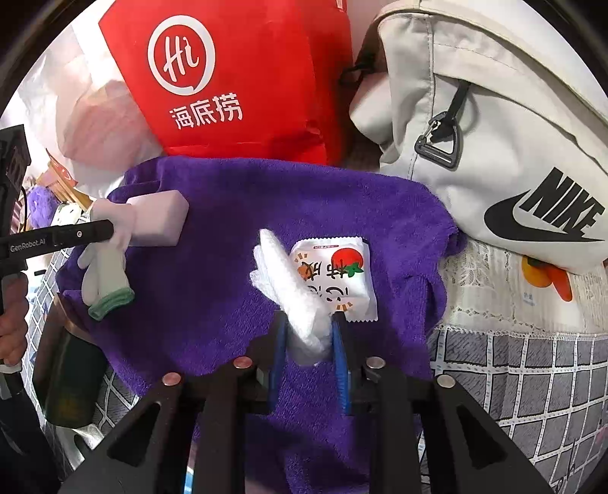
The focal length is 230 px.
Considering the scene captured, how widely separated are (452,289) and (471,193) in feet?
0.24

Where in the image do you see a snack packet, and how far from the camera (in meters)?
(342, 274), 0.158 meters

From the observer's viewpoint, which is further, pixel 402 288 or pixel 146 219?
pixel 146 219

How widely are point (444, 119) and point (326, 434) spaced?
8.30 inches

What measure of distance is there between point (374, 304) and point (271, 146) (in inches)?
6.13

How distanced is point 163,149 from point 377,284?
1.078 ft

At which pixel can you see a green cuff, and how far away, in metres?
(112, 303), 0.138 metres

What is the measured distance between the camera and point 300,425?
0.11m

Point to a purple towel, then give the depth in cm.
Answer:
(285, 198), 20.2 cm

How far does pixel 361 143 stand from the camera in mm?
227

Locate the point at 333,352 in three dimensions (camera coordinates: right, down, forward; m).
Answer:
(0.011, 0.044, 0.104)

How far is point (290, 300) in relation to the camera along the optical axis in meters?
0.12

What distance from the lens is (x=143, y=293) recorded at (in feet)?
0.58

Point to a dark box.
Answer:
(68, 380)

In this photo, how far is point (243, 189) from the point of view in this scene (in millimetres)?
215

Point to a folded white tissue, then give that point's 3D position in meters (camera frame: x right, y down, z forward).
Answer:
[289, 289], at (-0.010, 0.016, 0.120)

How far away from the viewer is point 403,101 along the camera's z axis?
5.18 inches

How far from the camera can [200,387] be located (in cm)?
6.5

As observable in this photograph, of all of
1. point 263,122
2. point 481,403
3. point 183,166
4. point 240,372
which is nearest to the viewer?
point 240,372

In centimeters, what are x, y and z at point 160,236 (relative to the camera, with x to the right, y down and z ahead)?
(-13.9, -2.1, 18.6)

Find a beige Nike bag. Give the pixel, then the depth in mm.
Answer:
[494, 152], 104 mm

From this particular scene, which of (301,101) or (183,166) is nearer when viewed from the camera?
(301,101)

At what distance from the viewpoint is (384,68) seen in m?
0.14
